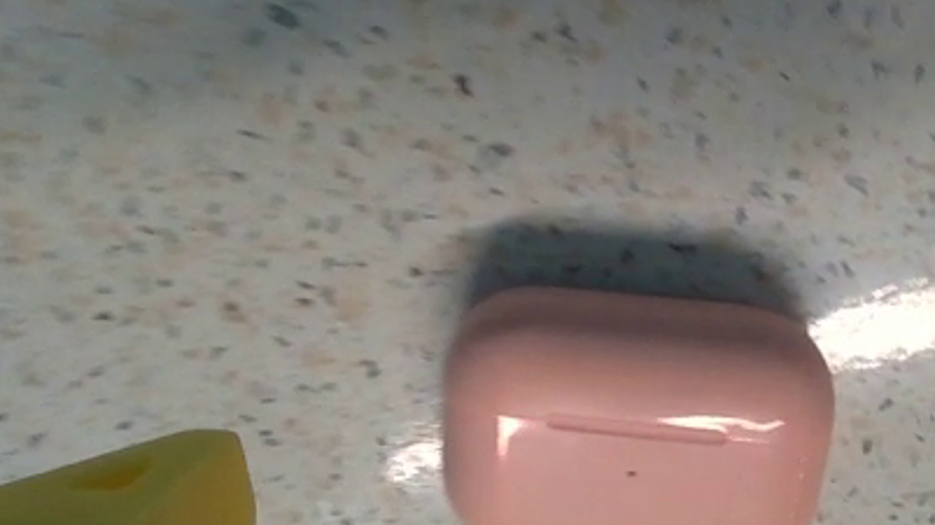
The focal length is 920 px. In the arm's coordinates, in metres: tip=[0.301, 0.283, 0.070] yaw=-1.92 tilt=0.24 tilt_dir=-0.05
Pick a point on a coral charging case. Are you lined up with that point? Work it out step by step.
Coral charging case: at (621, 430)
Going straight down, the gripper lands at: (618, 307)
Offset right in the picture ≈ 0.000 m
Offset up in the picture ≈ -0.016 m
Picture right, in the arm's axes = (cos(yaw), sin(yaw)) = (cos(-1.92), sin(-1.92)) = (-0.342, -0.940)
Picture up, in the arm's axes = (-sin(yaw), cos(yaw)) = (0.940, -0.342)
Move = offset right × picture right + offset up × picture up = 0.000 × (-0.342, -0.940) + (-0.016) × (0.940, -0.342) = (-0.015, 0.005) m
New position = tip + move = (0.301, 0.283) + (-0.015, 0.005) = (0.286, 0.288) m
Distance to move = √((-0.015)² + 0.005²) = 0.016 m
Lined up (within 0.02 m)? 0.016 < 0.02, so yes
